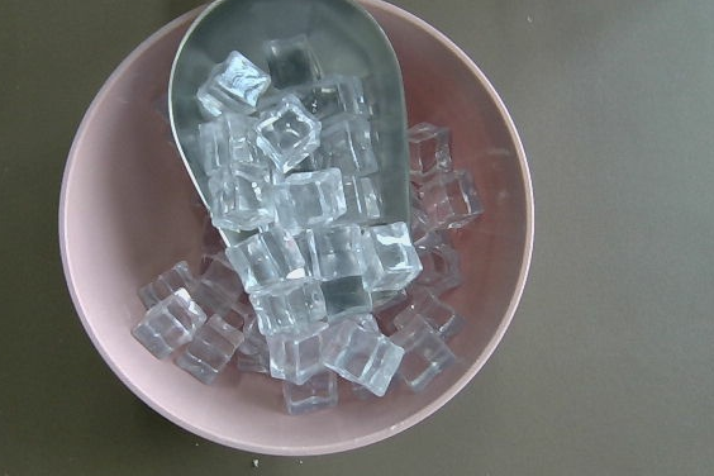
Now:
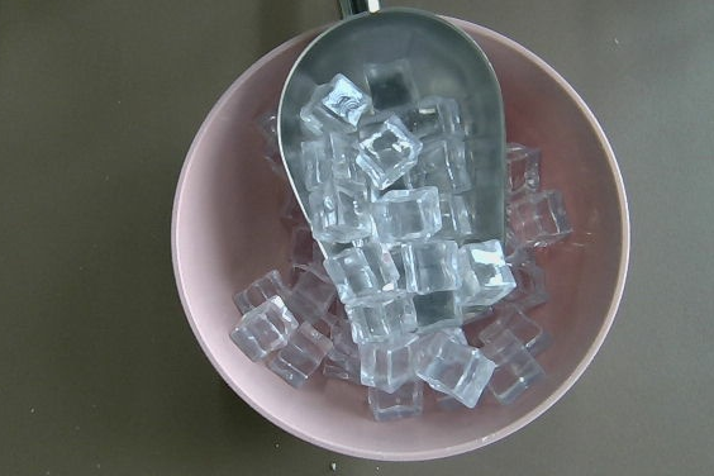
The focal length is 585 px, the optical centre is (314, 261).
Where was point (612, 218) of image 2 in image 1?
[517, 196]
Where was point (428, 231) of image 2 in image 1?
[330, 214]
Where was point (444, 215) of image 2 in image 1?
[350, 198]
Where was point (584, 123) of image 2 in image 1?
[487, 100]
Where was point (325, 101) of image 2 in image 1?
[221, 81]
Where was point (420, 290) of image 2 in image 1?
[324, 277]
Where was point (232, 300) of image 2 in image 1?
[136, 295]
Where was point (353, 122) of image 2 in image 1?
[252, 102]
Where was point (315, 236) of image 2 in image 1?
[215, 223]
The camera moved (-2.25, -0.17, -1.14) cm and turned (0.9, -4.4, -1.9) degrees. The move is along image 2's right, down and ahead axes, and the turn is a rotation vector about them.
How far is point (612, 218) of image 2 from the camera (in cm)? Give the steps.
Match in image 1: (517, 196)
Lens distortion: small
With the camera's turn undone = (517, 196) rotated by (-0.9, 4.4, 1.9) degrees = (570, 211)
Parallax in x = 570 - 612 = -42 px
Pixels from centre = 570 - 314 = 256 px
Depth = (focal length · move right - pixels from centre · move ahead) / parallax = (585 · (-2.25) - 256 · (-1.14)) / (-42) = (-1316.25 - (-291.84)) / (-42) = -1024.41 / (-42) = 24.4 cm
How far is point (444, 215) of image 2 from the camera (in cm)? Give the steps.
Match in image 1: (350, 198)
Lens distortion: small
With the camera's turn undone = (350, 198) rotated by (-0.9, 4.4, 1.9) degrees = (397, 209)
Parallax in x = 397 - 444 = -47 px
Pixels from centre = 397 - 314 = 83 px
Depth = (focal length · move right - pixels from centre · move ahead) / parallax = (585 · (-2.25) - 83 · (-1.14)) / (-47) = (-1316.25 - (-94.62)) / (-47) = -1221.63 / (-47) = 26.0 cm
